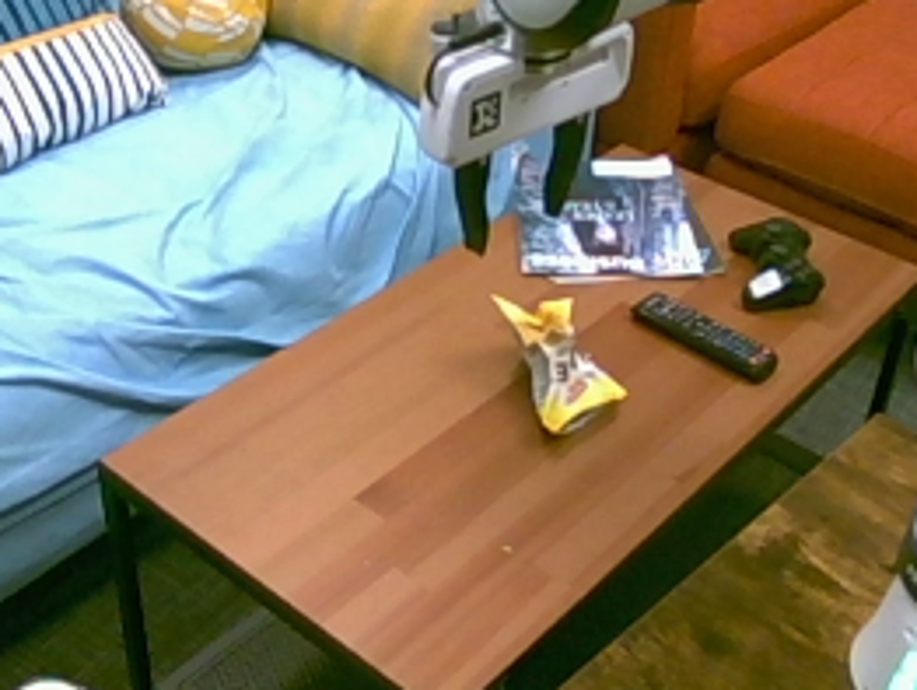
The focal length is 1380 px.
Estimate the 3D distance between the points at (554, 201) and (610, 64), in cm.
12.4
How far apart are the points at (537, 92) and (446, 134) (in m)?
0.091
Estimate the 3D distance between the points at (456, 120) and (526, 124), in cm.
7.8
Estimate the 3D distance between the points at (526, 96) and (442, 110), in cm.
7.9
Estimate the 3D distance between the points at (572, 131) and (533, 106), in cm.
6.9
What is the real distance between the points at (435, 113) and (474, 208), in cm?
10.5
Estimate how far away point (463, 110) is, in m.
0.993
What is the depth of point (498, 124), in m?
1.026
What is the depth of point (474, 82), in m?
0.986
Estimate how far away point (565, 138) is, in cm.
110.4
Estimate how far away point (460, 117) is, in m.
0.993
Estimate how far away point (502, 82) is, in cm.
100.7
